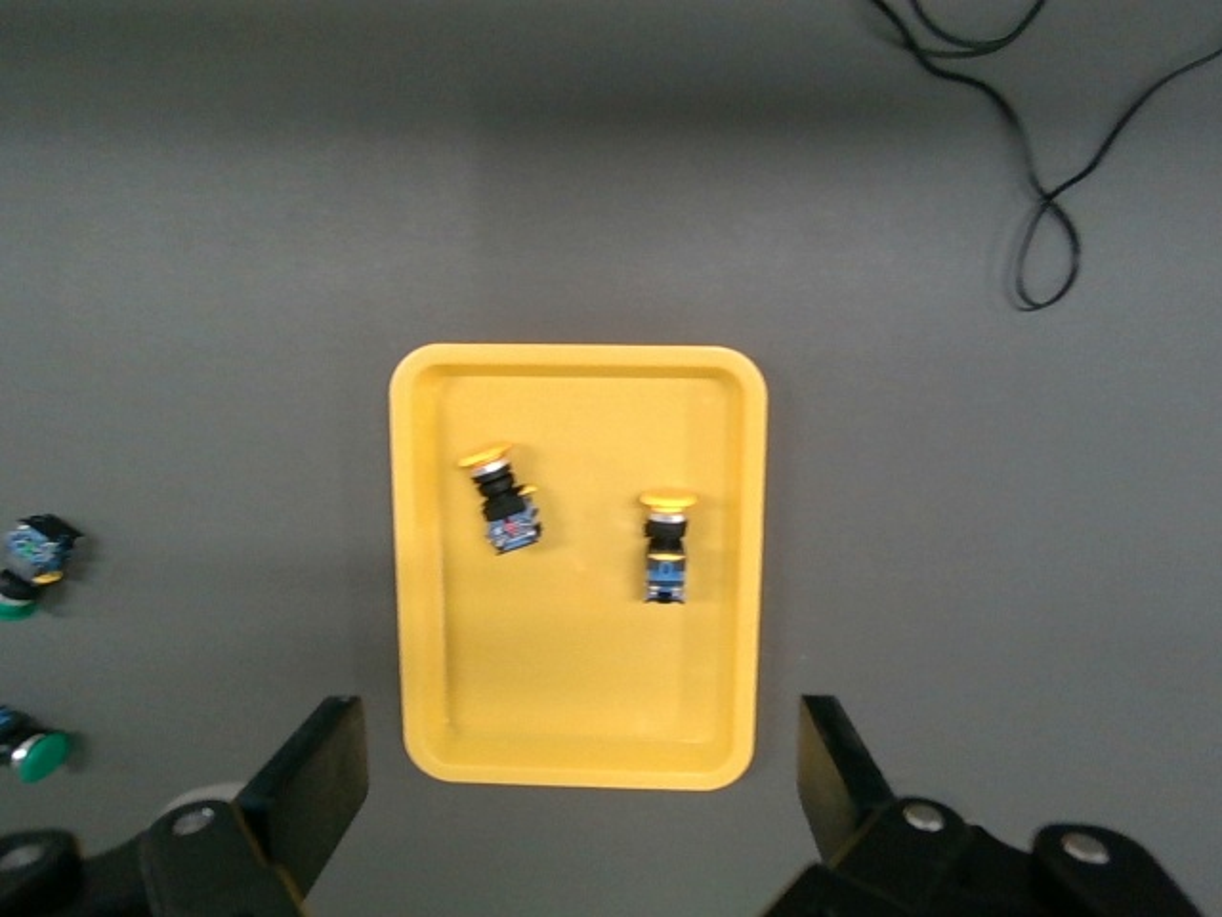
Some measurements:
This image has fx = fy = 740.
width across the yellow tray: 264 mm.
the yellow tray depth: 582 mm.
